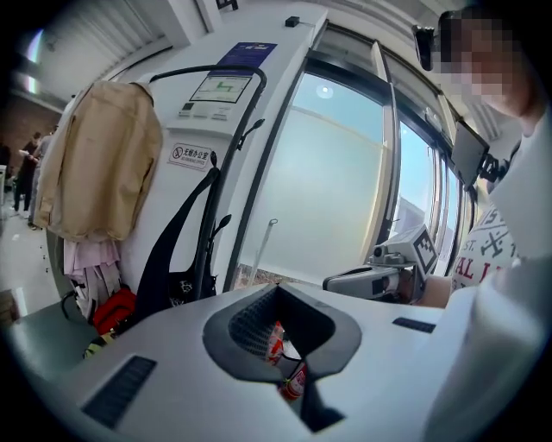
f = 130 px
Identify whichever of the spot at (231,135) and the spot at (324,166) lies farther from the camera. The spot at (324,166)
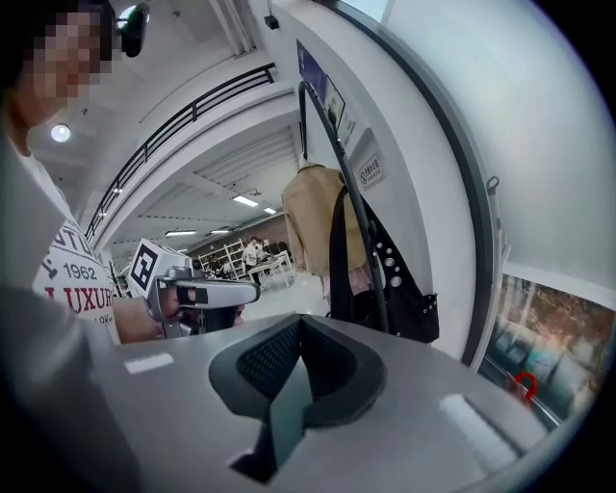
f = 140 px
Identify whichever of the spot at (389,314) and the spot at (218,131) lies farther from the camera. The spot at (218,131)
